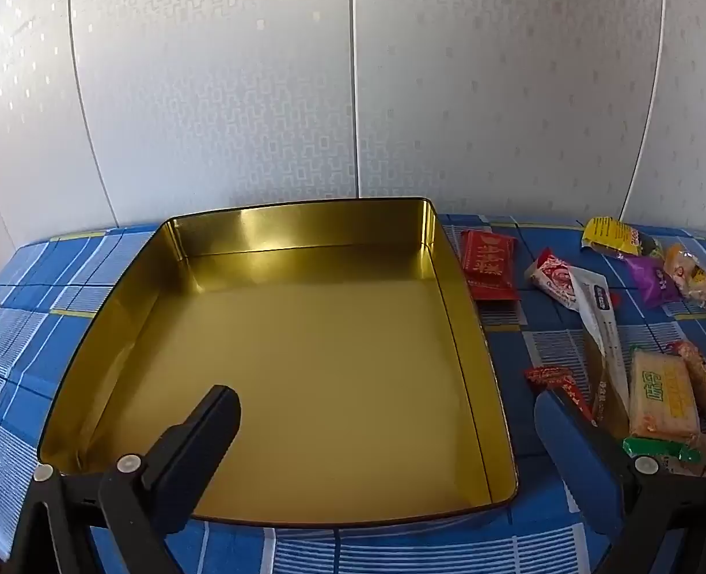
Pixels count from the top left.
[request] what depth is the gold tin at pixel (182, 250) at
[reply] 14.2 in
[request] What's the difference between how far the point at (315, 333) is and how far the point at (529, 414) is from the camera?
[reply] 2.8 in
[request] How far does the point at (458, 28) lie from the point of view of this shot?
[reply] 11.5 in
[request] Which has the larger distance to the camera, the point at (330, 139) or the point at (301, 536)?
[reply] the point at (330, 139)
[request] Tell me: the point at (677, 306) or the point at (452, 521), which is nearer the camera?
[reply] the point at (452, 521)
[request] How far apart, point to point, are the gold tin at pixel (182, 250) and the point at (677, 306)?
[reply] 21.3 in
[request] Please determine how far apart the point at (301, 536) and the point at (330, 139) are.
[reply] 15.3 in
